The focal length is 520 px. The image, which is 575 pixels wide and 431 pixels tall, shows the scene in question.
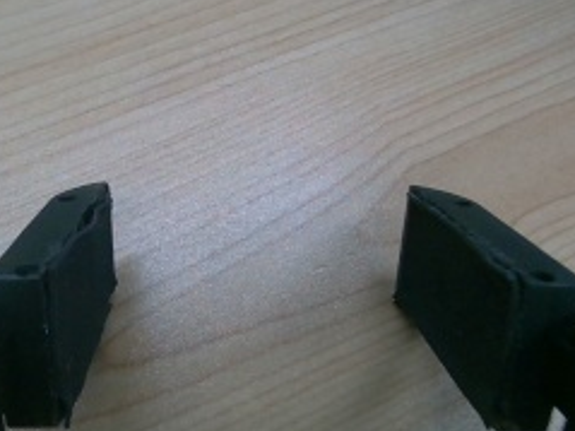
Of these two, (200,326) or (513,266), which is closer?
(513,266)

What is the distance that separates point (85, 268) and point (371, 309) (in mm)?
58

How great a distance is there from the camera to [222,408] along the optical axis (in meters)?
0.10

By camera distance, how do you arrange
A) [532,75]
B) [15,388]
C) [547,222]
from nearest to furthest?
[15,388] < [547,222] < [532,75]

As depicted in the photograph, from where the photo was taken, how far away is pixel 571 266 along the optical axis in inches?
4.76

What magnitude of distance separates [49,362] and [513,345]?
0.06 metres

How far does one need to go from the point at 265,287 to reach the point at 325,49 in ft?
0.23

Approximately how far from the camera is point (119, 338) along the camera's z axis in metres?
0.10

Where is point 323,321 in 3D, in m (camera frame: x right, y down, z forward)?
(0.007, 0.021, 0.107)

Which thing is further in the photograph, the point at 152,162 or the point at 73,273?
the point at 152,162

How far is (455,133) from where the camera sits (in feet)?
0.44

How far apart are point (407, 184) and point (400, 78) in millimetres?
33

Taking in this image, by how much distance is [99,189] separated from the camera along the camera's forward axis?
0.09m

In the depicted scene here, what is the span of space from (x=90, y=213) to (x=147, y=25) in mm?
78

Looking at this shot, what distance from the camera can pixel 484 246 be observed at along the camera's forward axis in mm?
74

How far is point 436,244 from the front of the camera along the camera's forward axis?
3.32 inches

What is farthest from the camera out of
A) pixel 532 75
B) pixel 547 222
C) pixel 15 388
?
pixel 532 75

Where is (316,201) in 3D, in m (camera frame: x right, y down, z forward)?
(0.006, -0.003, 0.120)

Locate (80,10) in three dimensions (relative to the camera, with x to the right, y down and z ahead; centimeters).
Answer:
(-5.8, -5.8, 13.9)

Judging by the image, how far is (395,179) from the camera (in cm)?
12.5

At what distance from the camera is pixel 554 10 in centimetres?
16.1
